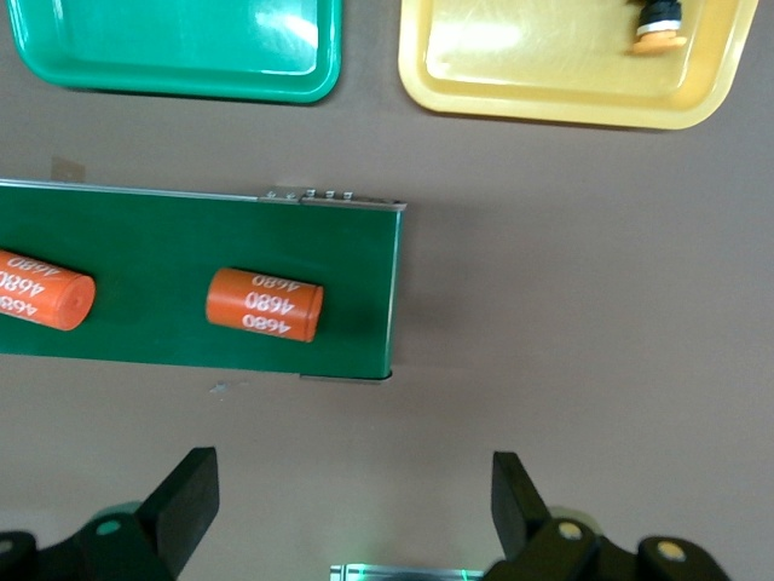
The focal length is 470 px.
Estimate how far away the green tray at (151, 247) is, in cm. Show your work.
Real size ≈ 28.1 cm
Edges: (53, 263), (395, 289)
Size in pixels = √((395 − 53)² + (289 − 263)²) = 343 px
Depth = focal length × real size / size in pixels = 470 × 28.1 / 343 = 38.5 cm
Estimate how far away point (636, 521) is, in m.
0.567
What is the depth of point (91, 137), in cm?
41.1
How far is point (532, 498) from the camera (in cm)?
11.9
